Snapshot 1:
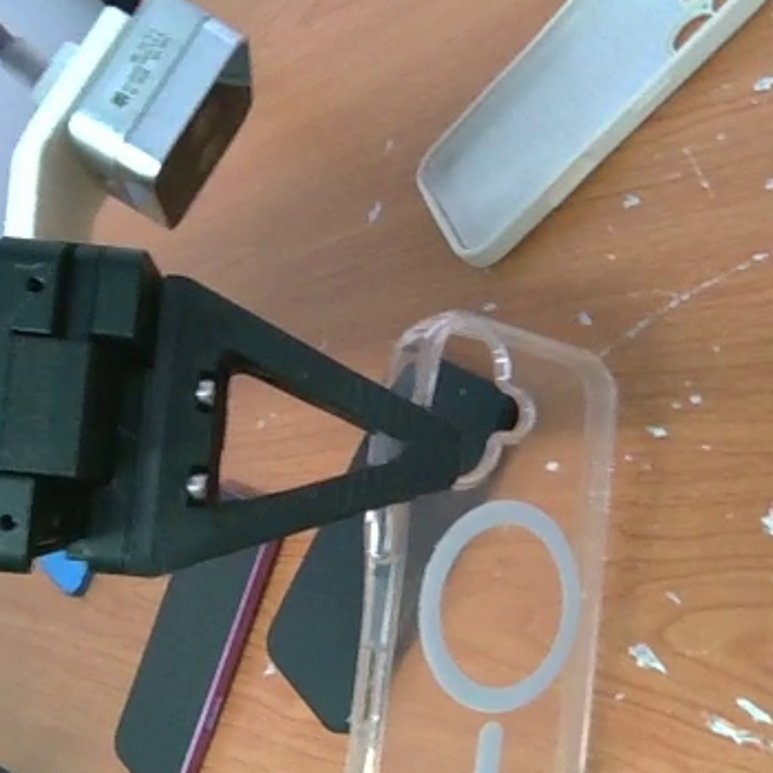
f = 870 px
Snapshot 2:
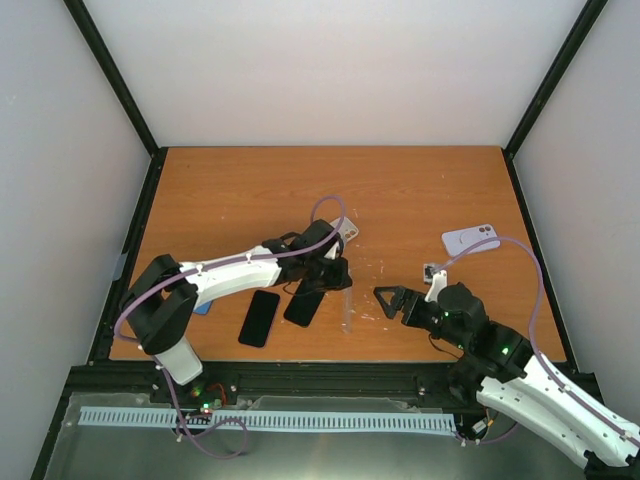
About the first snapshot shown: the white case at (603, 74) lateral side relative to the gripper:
right
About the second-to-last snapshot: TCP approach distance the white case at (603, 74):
12 inches
